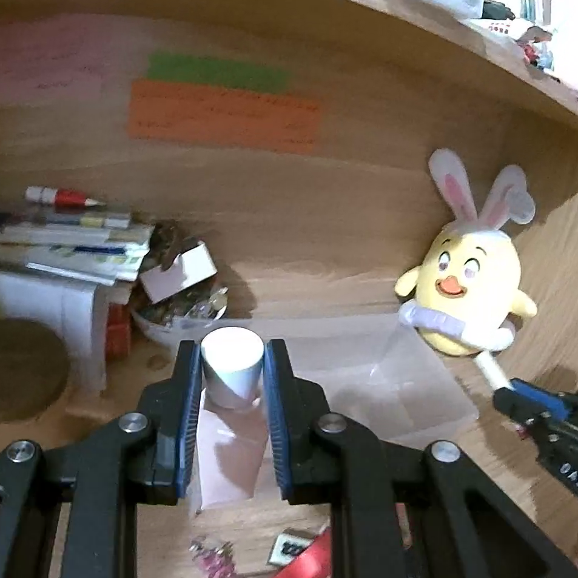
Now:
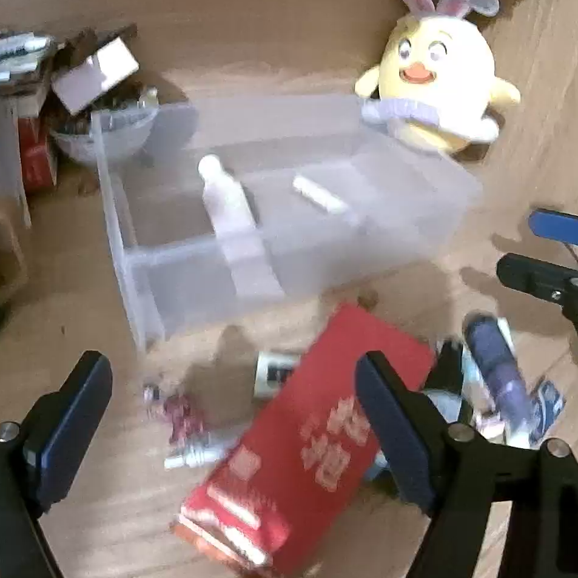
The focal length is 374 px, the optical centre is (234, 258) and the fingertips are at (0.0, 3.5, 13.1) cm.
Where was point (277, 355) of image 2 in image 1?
[292, 535]
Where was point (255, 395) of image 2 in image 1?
[270, 560]
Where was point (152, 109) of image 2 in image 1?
[220, 307]
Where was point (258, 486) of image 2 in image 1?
out of view
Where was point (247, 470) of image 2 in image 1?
out of view
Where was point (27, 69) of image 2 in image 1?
[129, 278]
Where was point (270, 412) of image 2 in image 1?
[280, 574]
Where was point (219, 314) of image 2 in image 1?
[254, 496]
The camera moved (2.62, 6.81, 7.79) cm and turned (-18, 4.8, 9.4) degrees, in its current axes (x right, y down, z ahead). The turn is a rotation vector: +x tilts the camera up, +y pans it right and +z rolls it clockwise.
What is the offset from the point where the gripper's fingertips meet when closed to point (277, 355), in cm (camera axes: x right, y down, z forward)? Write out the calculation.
In image 1: (292, 535)
Lens distortion: too large to triangulate
Depth ≈ 19.7 cm
Right of the camera ≈ 2.4 cm
Down from the camera ≈ 5.2 cm
From the fingertips = (right, down, depth) − fingertips = (2.4, 5.2, 19.7) − (0.0, 3.5, 13.1) = (2.4, 1.7, 6.6) cm
Is that point where the fingertips would close? no
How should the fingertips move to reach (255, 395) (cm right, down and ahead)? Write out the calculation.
In image 1: (270, 560)
Lens distortion: too large to triangulate
Depth ≈ 18.2 cm
Right of the camera ≈ 1.1 cm
Down from the camera ≈ 7.0 cm
From the fingertips = (right, down, depth) − fingertips = (1.1, 7.0, 18.2) − (0.0, 3.5, 13.1) = (1.1, 3.5, 5.1) cm
Is that point where the fingertips would close? no
